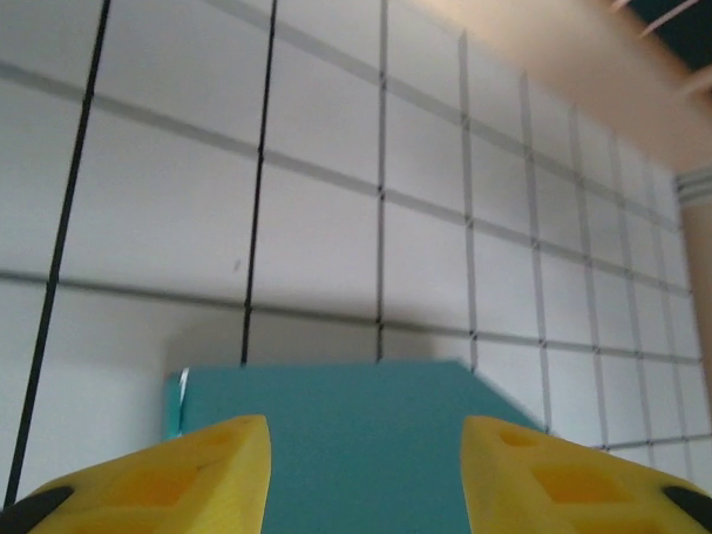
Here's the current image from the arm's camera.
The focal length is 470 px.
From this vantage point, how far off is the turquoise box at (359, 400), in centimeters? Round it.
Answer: approximately 26 centimeters
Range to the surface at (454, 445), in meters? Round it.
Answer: approximately 0.25 meters
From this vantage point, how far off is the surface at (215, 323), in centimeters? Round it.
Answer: approximately 26 centimeters
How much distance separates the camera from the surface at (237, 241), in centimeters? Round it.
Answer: approximately 28 centimeters
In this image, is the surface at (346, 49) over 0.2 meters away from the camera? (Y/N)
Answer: Y
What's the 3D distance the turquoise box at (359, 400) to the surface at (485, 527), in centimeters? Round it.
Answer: approximately 18 centimeters
